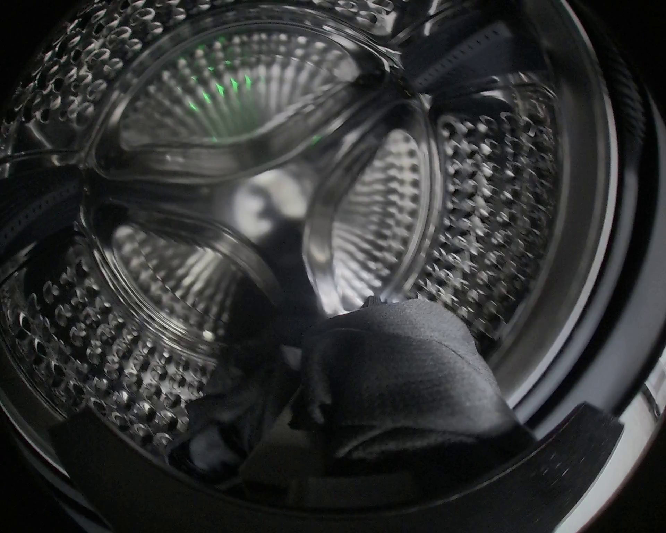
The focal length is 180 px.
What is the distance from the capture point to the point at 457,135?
15.2 centimetres

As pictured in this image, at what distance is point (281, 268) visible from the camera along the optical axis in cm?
19.6

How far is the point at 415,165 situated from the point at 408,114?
0.231ft

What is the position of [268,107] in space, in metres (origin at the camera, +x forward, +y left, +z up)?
(0.123, 0.057, 0.142)

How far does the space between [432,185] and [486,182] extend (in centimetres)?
8.3

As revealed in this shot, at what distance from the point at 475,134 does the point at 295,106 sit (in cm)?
18.5

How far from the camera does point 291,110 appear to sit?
132 mm

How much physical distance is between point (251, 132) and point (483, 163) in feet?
0.779

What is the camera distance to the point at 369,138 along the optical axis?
16.8 cm

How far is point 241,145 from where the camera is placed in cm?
13.3

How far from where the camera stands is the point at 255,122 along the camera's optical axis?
0.126m

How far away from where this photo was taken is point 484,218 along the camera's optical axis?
0.174 metres

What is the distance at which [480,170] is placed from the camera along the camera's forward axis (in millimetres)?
151

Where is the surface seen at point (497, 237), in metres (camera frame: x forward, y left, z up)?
(0.164, -0.194, 0.034)

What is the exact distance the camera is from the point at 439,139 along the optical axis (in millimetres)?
179

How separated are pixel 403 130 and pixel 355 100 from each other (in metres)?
0.072

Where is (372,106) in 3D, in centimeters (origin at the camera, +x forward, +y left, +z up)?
(14.9, -4.3, 16.9)
